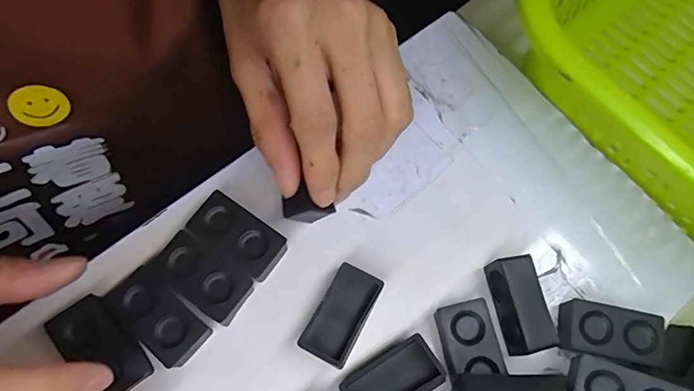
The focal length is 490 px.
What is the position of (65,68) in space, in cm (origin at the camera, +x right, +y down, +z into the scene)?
(-12.3, -5.6, 21.9)

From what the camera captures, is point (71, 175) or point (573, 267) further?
point (71, 175)

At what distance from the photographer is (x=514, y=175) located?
9.91 inches

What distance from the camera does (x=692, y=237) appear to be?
0.809 feet

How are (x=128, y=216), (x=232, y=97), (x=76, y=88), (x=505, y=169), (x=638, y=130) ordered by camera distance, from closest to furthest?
1. (x=638, y=130)
2. (x=76, y=88)
3. (x=505, y=169)
4. (x=232, y=97)
5. (x=128, y=216)

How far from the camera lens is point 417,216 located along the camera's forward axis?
0.245m

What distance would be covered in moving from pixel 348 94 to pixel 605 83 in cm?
11.1

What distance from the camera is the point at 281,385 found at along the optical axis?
0.723 feet

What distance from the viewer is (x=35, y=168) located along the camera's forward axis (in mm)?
250

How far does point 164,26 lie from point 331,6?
8.9cm

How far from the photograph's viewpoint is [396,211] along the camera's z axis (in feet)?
0.805

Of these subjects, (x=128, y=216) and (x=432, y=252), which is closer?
(x=432, y=252)

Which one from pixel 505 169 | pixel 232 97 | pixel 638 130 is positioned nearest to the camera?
pixel 638 130

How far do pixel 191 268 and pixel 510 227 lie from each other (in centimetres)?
15.5

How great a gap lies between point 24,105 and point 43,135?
0.059ft

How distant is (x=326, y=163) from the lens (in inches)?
8.20

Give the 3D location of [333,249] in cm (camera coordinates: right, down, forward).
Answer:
(-0.7, 2.6, 24.0)

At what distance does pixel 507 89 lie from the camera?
0.268 m

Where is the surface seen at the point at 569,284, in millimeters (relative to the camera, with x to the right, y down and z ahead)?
(109, 44, 237)

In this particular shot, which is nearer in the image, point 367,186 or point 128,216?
point 367,186

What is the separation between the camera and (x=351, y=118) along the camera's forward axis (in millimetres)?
205

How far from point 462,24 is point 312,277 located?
16.8cm

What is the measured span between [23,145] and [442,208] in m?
0.203
